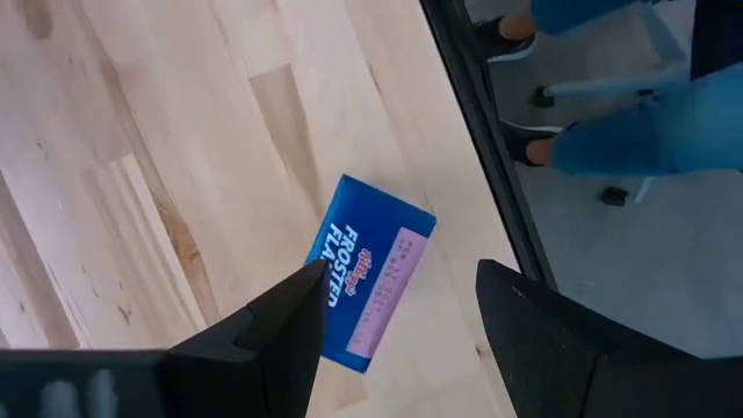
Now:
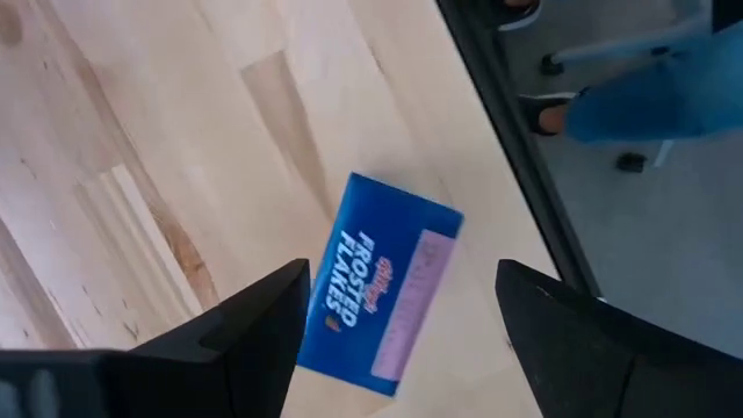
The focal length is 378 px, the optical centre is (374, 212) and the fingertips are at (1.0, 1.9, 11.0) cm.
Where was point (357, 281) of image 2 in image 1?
[340, 267]
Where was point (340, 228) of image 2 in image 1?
[330, 221]
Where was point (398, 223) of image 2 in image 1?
[380, 220]
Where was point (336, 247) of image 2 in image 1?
[325, 237]
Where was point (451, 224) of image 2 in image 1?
[425, 225]
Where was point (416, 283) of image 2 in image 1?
[391, 273]
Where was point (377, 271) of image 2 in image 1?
[359, 260]
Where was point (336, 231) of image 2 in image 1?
[325, 223]
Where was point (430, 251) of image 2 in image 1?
[405, 246]
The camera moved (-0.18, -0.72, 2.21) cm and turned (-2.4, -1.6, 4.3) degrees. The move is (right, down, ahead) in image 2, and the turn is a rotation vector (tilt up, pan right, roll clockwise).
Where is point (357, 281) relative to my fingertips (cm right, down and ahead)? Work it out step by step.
Match in image 1: (340, 267)
Lens distortion: small
With the camera's turn undone = (340, 267) rotated by (2.4, 1.6, -4.3) degrees = (354, 253)
Shift in y = 253 - 281 = -28 px
Pixels from centre = 253 - 212 = 41 px
Depth = (focal length × move down - pixels from centre × move ahead) / shift = (378 × (-0.72) - 41 × 2.21) / (-28) = (-272.16 - 90.61) / (-28) = -362.77 / (-28) = 13.0 cm
Right of the camera = (x - centre x) × depth / focal length = (357 - 374) × 13.0 / 378 = -0.6 cm
Down from the camera = (y - centre y) × depth / focal length = (281 - 212) × 13.0 / 378 = 2.4 cm
From the fingertips = (right, down, depth) - fingertips = (-0.6, 2.4, 13.0) - (1.0, 1.9, 11.0) = (-1.6, 0.5, 2.0) cm
Would closing now pinch that exact spot? no
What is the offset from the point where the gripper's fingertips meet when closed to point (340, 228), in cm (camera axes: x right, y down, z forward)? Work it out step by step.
Match in image 1: (330, 221)
Lens distortion: small
With the camera's turn undone = (330, 221) rotated by (2.4, 1.6, -4.3) degrees = (341, 208)
Shift in y = 208 - 228 = -20 px
Pixels from centre = 208 - 212 = -4 px
Depth = (focal length × move down - pixels from centre × move ahead) / shift = (378 × (-0.72) - (-4) × 2.21) / (-20) = (-272.16 - (-8.84)) / (-20) = -263.32 / (-20) = 13.2 cm
Right of the camera = (x - centre x) × depth / focal length = (340 - 374) × 13.2 / 378 = -1.2 cm
Down from the camera = (y - centre y) × depth / focal length = (228 - 212) × 13.2 / 378 = 0.6 cm
From the fingertips = (right, down, depth) - fingertips = (-1.2, 0.6, 13.2) - (1.0, 1.9, 11.0) = (-2.2, -1.3, 2.2) cm
Would closing now pinch that exact spot? no
